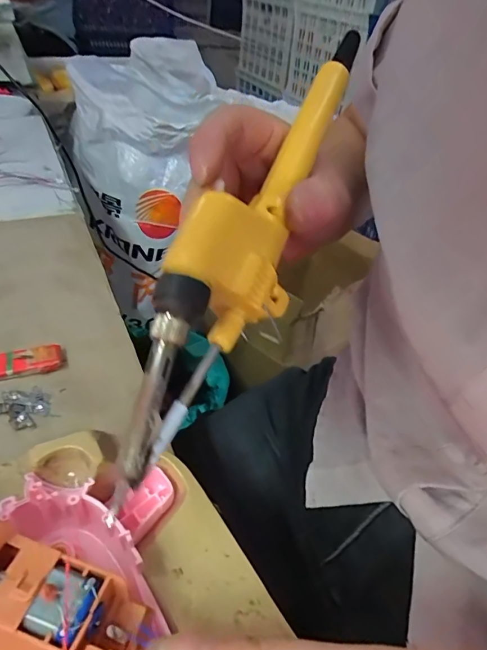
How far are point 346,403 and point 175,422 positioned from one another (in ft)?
0.57

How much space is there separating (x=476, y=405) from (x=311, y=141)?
0.428ft

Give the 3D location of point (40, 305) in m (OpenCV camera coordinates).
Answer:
(-0.168, -0.016, 0.356)

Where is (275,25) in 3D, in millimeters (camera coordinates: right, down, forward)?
(166, -1539, 2206)

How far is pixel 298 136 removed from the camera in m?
0.19

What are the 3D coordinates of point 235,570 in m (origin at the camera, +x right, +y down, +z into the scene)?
(-0.003, 0.104, 0.182)

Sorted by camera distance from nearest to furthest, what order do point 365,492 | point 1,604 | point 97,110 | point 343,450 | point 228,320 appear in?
point 1,604
point 228,320
point 365,492
point 343,450
point 97,110

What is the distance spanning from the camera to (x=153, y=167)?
716mm

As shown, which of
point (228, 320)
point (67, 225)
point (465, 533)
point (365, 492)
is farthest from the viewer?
point (67, 225)

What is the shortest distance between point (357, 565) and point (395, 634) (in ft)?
0.11

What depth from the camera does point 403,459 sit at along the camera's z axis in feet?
0.68

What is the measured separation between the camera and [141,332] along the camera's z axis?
33.75 inches

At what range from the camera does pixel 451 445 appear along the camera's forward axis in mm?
214

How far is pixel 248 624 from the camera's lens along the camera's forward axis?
16.7 centimetres

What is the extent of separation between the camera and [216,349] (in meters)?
0.16

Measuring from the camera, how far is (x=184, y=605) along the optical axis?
0.559ft

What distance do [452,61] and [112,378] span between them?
0.893 ft

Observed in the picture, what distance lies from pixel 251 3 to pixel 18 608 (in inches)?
104.32

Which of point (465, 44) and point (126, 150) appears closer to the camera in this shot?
point (465, 44)

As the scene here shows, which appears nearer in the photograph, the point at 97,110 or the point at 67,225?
the point at 67,225

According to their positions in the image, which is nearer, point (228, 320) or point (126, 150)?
point (228, 320)

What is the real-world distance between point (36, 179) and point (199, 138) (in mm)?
461

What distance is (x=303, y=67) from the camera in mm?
2214
